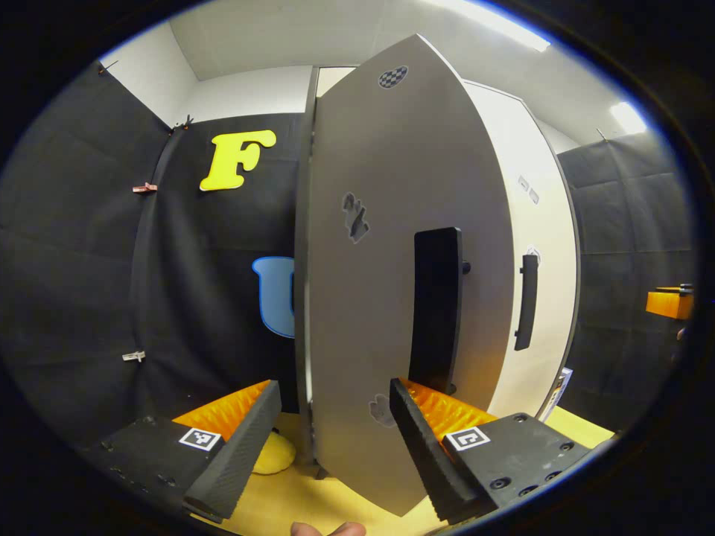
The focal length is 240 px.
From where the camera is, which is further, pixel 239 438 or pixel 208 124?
pixel 208 124

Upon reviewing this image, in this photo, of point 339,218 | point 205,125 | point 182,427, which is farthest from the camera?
point 205,125

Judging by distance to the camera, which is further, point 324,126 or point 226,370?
point 226,370

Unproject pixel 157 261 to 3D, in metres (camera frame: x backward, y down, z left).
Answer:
(-0.634, -0.030, 0.713)

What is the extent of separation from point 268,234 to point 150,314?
0.568 m

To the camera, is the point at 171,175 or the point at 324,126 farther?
the point at 171,175

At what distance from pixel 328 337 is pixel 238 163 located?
0.843 metres

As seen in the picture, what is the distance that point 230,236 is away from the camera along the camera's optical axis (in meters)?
0.733

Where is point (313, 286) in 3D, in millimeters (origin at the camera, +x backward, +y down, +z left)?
(-307, 28, 57)

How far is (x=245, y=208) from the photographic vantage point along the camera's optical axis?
751 millimetres

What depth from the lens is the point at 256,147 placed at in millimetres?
772

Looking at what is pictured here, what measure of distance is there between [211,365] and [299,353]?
0.639m

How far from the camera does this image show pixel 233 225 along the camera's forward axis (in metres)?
0.737

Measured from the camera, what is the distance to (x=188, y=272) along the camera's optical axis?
681mm

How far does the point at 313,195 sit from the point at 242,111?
95.5 centimetres

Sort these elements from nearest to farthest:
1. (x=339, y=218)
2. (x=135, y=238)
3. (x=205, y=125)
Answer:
(x=339, y=218) → (x=135, y=238) → (x=205, y=125)

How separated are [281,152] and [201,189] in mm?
351

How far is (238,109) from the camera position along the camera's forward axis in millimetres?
766

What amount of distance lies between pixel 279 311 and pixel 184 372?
0.492 meters

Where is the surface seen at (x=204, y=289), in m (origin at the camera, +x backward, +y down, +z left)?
(-0.698, 0.083, 0.526)

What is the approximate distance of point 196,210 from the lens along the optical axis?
0.699 meters

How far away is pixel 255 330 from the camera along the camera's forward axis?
0.733m

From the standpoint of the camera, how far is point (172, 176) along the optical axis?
0.658m
